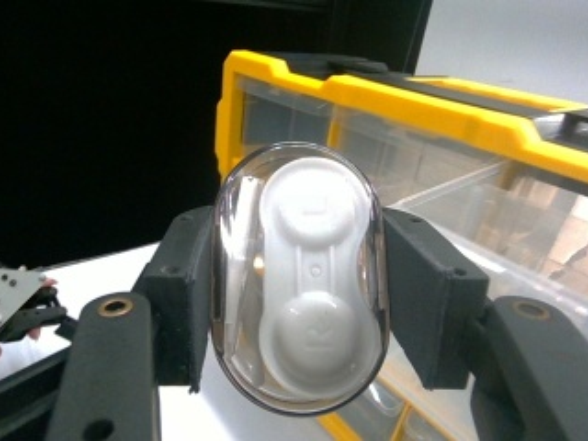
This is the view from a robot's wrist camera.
Q: In this picture, how far from the camera is pixel x=355, y=24? Tell me briefly.
A: Pixel x=355, y=24 has a depth from the camera of 1.41 m.
Q: What is the range offset of pixel x=162, y=160 behind pixel x=563, y=219? Tell me briefly.
A: The range offset of pixel x=162, y=160 beyond pixel x=563, y=219 is 1.08 m.
Q: Which one is more distant from the lens: pixel x=390, y=54 or pixel x=449, y=45? Tell me briefly.
A: Comparing pixel x=449, y=45 and pixel x=390, y=54, the more distant object is pixel x=449, y=45.
Q: Tell me the distance from the viewpoint to pixel x=225, y=421. Tell me briefly.
A: The z-distance from the camera to pixel x=225, y=421 is 0.38 m.
Q: How far is pixel x=169, y=416 from me, looking through this camera? Tell me briefly.
A: Seen from the camera, pixel x=169, y=416 lies at a depth of 0.37 m.
Q: What's the 3D distance pixel x=355, y=24 to pixel x=225, y=421? Tell me briefly.
A: Straight-line distance, pixel x=355, y=24 to pixel x=225, y=421: 1.38 m.
